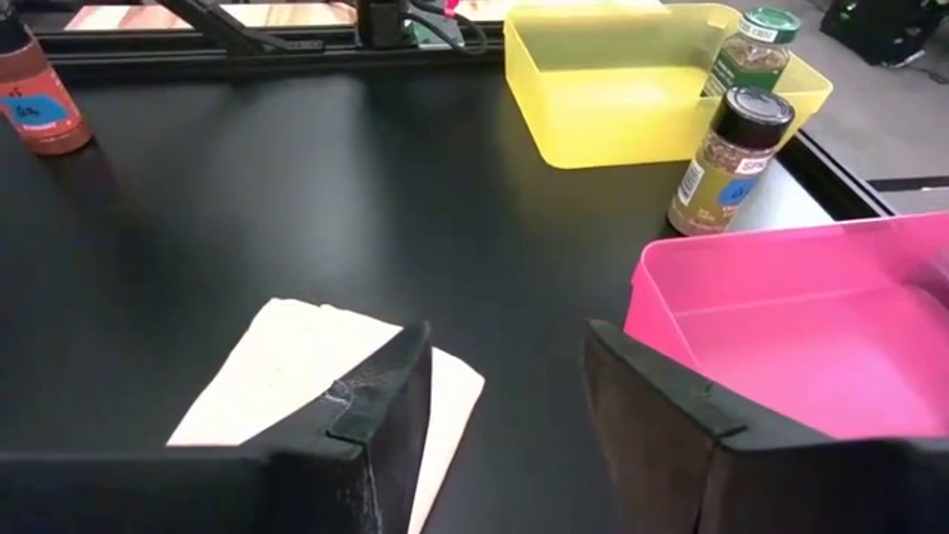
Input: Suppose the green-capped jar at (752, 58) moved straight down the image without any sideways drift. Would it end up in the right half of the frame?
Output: Yes.
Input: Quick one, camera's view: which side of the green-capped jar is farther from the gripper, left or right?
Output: Right.
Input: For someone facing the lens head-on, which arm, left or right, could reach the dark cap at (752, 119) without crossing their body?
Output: Left.
